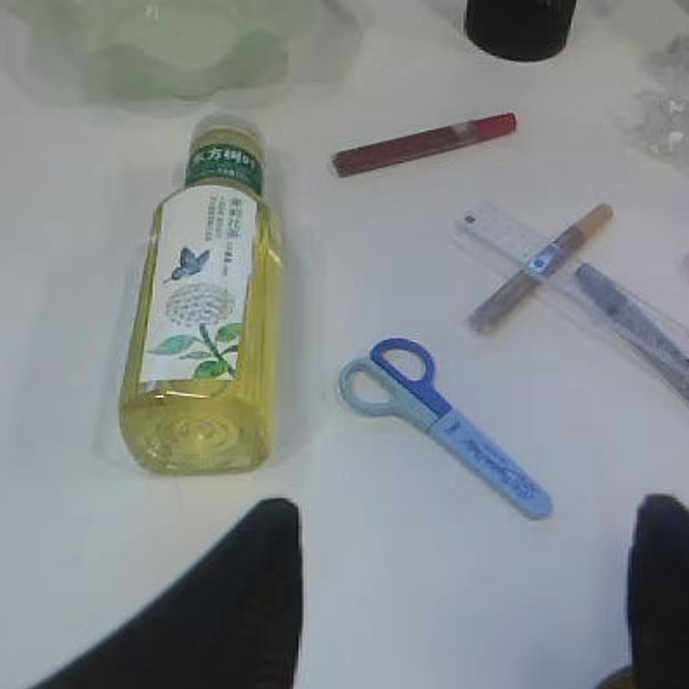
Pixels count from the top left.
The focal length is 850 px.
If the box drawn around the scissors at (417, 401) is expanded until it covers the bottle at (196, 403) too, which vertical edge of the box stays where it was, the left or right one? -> right
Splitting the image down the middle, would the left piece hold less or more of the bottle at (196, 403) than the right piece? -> more
